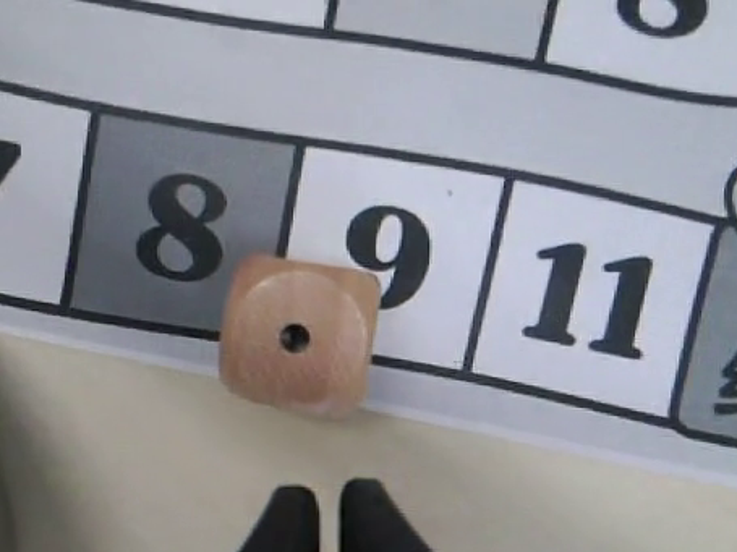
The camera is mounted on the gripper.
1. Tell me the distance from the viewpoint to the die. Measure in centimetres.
The die sits 15.0 cm from the camera.
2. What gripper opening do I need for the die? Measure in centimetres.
The width of the die is 2.9 cm.
